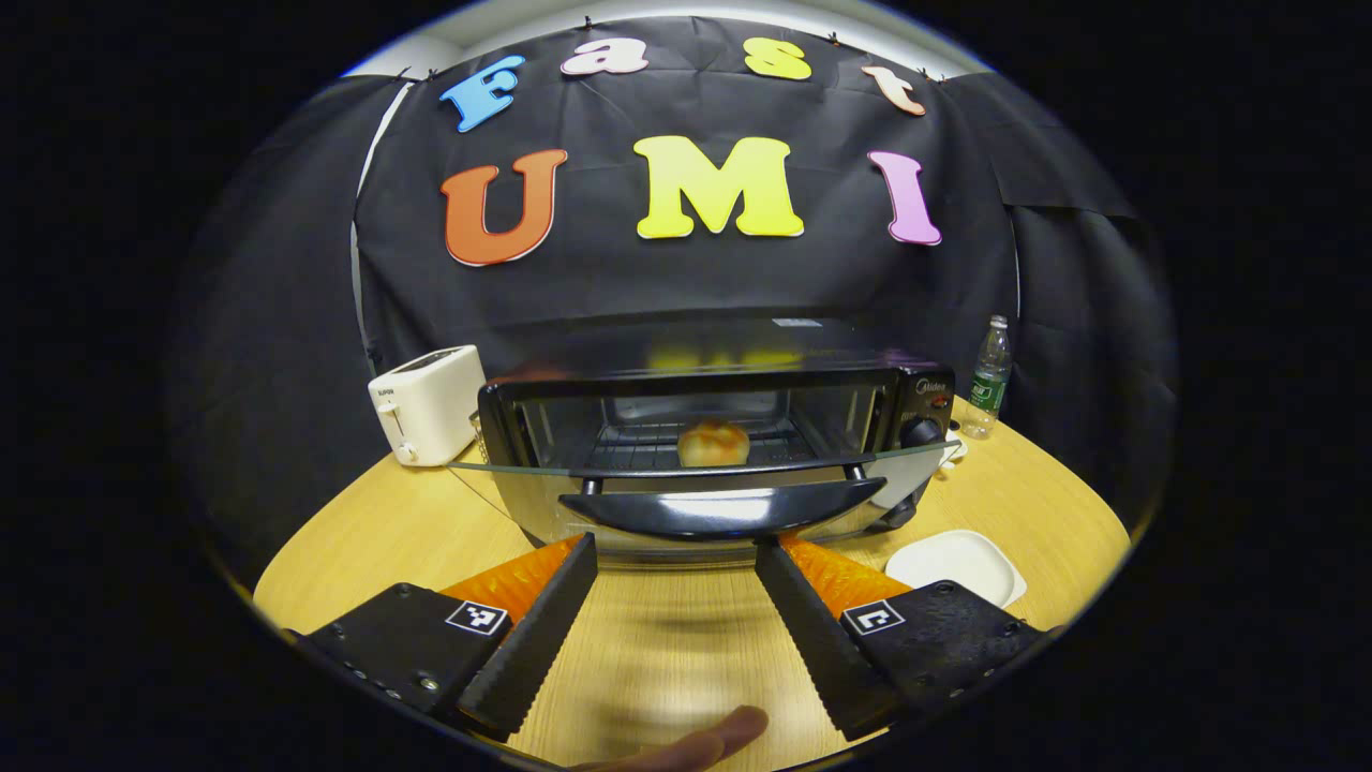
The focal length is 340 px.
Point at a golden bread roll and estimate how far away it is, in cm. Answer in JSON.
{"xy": [714, 443], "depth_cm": 28.4}
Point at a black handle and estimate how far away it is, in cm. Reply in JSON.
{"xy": [721, 509], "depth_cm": 11.2}
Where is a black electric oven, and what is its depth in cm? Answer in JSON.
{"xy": [924, 399], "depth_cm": 18.1}
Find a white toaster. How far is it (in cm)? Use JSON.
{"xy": [427, 404], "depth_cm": 36.4}
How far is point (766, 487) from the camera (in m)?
0.122
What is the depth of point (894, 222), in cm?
53.1
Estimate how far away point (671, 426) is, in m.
0.410
